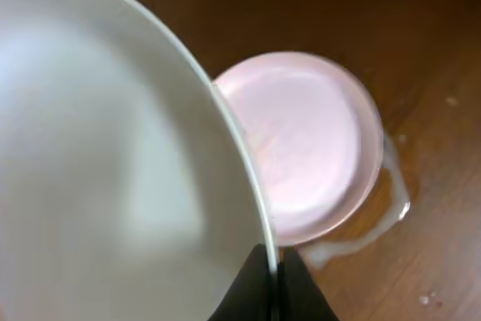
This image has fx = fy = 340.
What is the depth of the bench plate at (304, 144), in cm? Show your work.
Actual size ≈ 17.9 cm
Edge pixels: (278, 52), (344, 219)
Apparent size = sqrt((344 - 278)^2 + (219 - 52)^2) = 180 px
Depth = focal length * actual size / apparent size = 340 * 17.9 / 180 = 33.8 cm
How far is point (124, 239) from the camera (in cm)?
12.0
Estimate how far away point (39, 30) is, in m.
0.11
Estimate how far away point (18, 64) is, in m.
0.12
